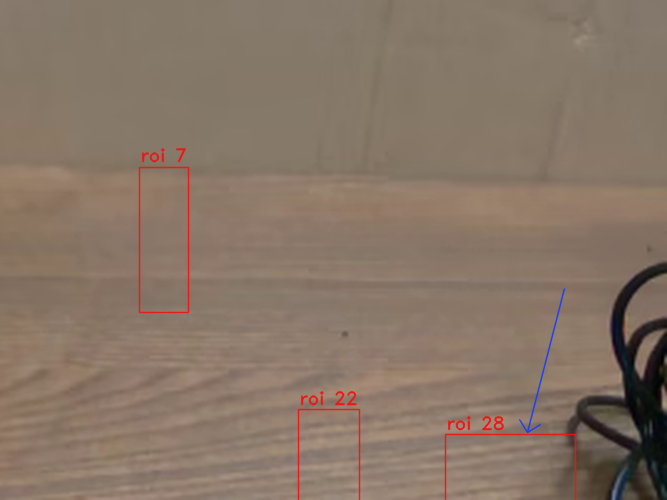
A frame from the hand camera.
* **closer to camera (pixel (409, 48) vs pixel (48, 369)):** Pixel (48, 369)
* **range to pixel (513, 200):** 62cm
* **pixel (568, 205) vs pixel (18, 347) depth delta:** 24cm
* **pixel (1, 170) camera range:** 57cm
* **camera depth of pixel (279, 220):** 55cm
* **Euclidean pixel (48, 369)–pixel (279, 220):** 21cm
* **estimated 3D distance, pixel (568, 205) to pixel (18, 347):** 42cm
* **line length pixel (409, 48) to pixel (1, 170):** 31cm
